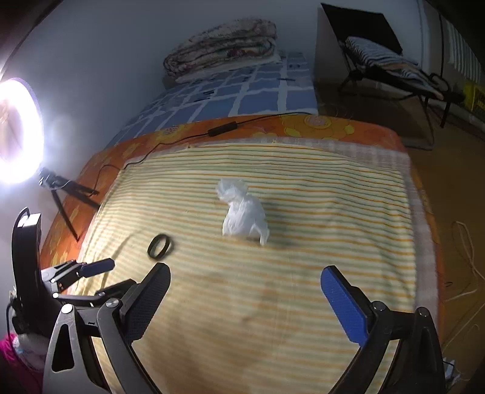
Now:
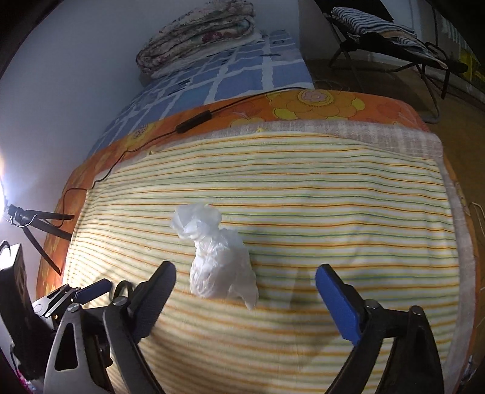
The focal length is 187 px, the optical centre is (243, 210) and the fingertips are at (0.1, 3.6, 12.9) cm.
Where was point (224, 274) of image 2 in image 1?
[249, 218]
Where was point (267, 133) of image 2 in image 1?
[279, 144]
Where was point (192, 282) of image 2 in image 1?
[226, 225]
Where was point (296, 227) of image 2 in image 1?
[293, 201]
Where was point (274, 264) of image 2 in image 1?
[278, 221]
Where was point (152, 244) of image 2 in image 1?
[189, 208]
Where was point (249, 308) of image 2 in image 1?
[262, 243]
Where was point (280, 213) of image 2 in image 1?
[283, 193]
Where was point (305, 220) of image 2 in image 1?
[299, 198]
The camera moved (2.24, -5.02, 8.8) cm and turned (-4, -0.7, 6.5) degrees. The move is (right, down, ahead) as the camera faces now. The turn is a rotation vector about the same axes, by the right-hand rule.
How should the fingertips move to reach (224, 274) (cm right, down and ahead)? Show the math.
Same point in image 1: (249, 218)
Lens distortion: small
With the camera's turn undone = (249, 218) rotated by (4, 0.7, -6.5) degrees = (251, 204)
Disparity in y = 204 - 274 = -70 px
Pixels from centre = 204 - 210 = -6 px
Depth = (focal length × move down - pixels from centre × move ahead) / disparity = (187 × (-5.02) - (-6) × 8.8) / (-70) = (-938.74 - (-52.8)) / (-70) = -885.94 / (-70) = 12.7 cm
Right of the camera ≈ -1.4 cm
Down from the camera ≈ 4.5 cm
From the fingertips = (right, down, depth) - fingertips = (-1.4, 4.5, 12.7) - (0.1, 3.6, 12.9) = (-1.5, 0.9, -0.2) cm
Between the fingers? yes
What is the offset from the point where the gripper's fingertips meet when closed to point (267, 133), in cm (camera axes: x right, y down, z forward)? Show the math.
Same point in image 1: (279, 144)
Lens distortion: small
With the camera's turn undone = (279, 144) rotated by (4, 0.7, -6.5) degrees = (274, 125)
Disparity in y = 125 - 133 = -8 px, too small to triangulate
Depth ≈ 20.1 cm
Right of the camera ≈ 2.7 cm
Down from the camera ≈ -8.8 cm
From the fingertips = (right, down, depth) - fingertips = (2.7, -8.8, 20.1) - (0.1, 3.6, 12.9) = (2.6, -12.4, 7.2) cm
Between the fingers? no
